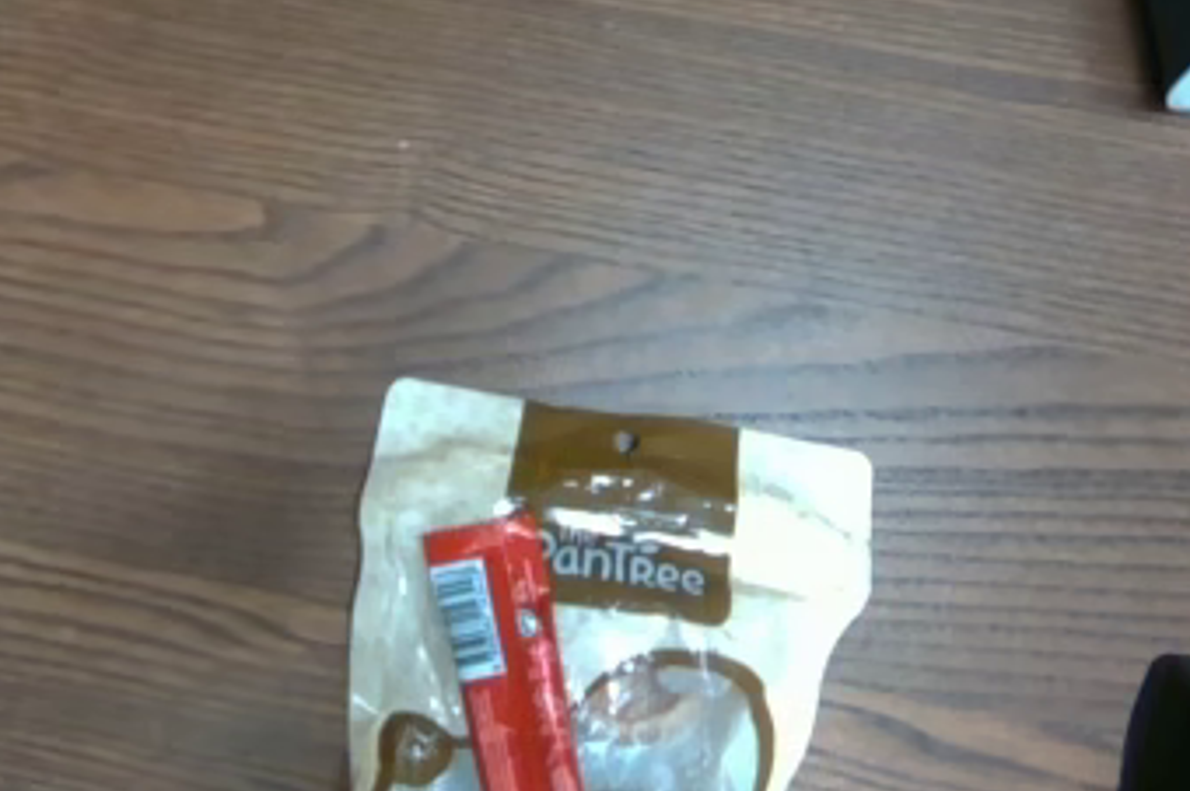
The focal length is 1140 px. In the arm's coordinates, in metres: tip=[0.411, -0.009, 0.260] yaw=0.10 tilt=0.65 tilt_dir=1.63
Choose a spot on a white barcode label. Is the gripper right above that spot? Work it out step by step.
White barcode label: at (456, 579)
Spot straight below the gripper: (481, 598)
Offset right in the picture ~ -0.007 m
Offset up in the picture ~ 0.006 m
Picture right, in the arm's axes = (cos(yaw), sin(yaw)) = (cos(0.10), sin(0.10)) = (0.995, 0.100)
Picture up, in the arm's axes = (-sin(yaw), cos(yaw)) = (-0.100, 0.995)
Move = offset right * picture right + offset up * picture up = -0.007 * (0.995, 0.100) + 0.006 * (-0.100, 0.995) = (-0.008, 0.005) m
Target = tip + move = (0.411, -0.009) + (-0.008, 0.005) = (0.403, -0.004) m
Length of the move = sqrt((-0.008)**2 + 0.005**2) = 0.009 m
Lined up (within 0.02 m)? 0.009 < 0.02, so yes
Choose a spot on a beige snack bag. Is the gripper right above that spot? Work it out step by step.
Beige snack bag: at (705, 519)
Spot straight below the gripper: (481, 598)
Offset right in the picture ~ 0.068 m
Offset up in the picture ~ 0.023 m
Picture right, in the arm's axes = (cos(yaw), sin(yaw)) = (cos(0.10), sin(0.10)) = (0.995, 0.100)
Picture up, in the arm's axes = (-sin(yaw), cos(yaw)) = (-0.100, 0.995)
Move = offset right * picture right + offset up * picture up = 0.068 * (0.995, 0.100) + 0.023 * (-0.100, 0.995) = (0.065, 0.030) m
Target = tip + move = (0.411, -0.009) + (0.065, 0.030) = (0.476, 0.021) m
Length of the move = sqrt(0.065**2 + 0.030**2) = 0.072 m
Lined up (within 0.02 m)? 0.072 >= 0.02, so no
